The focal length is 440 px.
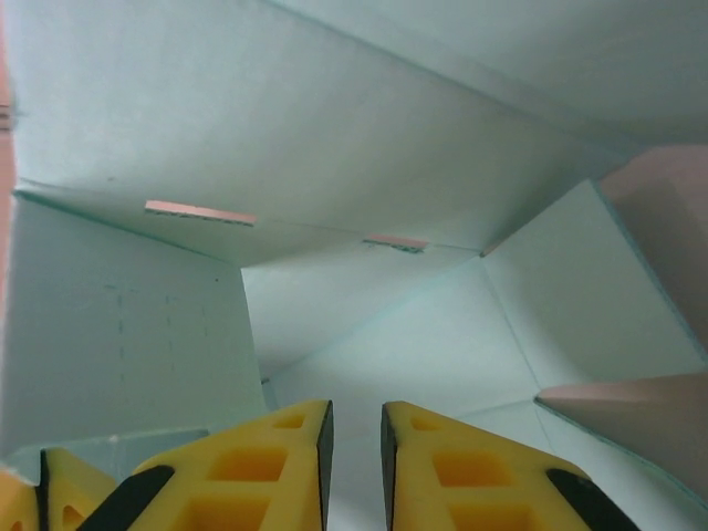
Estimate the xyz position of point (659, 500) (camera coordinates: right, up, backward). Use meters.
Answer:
(0.065, -0.050, -0.091)

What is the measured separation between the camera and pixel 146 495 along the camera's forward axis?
0.06 m

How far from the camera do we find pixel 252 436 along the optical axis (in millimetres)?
73

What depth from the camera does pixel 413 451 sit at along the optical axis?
68 millimetres

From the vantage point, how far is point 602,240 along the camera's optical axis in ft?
0.30

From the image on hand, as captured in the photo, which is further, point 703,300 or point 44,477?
point 44,477

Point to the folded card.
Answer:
(333,123)

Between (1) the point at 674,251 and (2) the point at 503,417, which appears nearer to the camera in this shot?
(1) the point at 674,251

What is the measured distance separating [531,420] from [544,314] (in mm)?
29

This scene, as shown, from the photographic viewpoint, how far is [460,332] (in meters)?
0.13

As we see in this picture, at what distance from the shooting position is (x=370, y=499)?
169 millimetres

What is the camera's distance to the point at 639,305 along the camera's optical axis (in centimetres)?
8.9

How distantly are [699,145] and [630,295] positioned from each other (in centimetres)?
3.1

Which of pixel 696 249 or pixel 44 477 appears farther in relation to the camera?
pixel 44 477

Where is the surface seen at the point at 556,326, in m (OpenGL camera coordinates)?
(0.049, -0.015, -0.103)

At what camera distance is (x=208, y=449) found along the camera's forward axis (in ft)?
0.23

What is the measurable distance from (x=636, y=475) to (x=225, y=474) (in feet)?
0.28

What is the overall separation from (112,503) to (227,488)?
0.01m
